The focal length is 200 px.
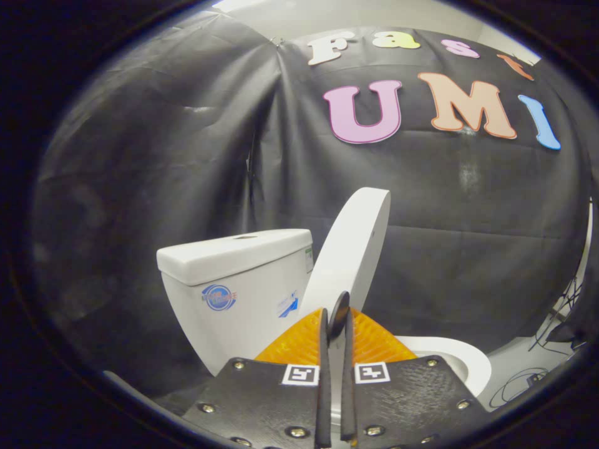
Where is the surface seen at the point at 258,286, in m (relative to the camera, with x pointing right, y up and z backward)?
(-0.070, -0.114, -0.316)

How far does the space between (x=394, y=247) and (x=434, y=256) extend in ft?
0.479

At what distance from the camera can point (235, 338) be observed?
10.14 inches

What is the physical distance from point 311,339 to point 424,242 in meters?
0.631

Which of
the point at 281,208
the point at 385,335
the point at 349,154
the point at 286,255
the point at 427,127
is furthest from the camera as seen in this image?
the point at 281,208

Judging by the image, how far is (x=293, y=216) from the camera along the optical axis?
0.831m

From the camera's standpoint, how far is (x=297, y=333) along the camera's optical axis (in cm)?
10.3

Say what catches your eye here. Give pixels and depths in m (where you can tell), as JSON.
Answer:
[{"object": "lid", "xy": [349, 250]}, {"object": "seat", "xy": [462, 361]}, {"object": "tank", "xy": [238, 283], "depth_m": 0.280}, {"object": "black wall", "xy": [150, 156]}]

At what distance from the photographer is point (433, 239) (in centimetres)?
56.2

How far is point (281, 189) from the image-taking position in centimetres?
80.0

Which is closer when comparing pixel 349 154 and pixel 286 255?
pixel 286 255

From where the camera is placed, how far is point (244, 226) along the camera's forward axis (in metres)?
0.732

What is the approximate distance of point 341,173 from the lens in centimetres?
72.9

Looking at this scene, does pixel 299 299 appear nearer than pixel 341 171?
Yes

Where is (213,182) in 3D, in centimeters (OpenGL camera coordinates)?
(-28.3, 15.6, -61.4)

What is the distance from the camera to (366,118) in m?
0.652

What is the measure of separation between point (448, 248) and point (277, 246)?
54.7 centimetres

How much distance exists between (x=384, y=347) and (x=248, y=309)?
0.844 feet
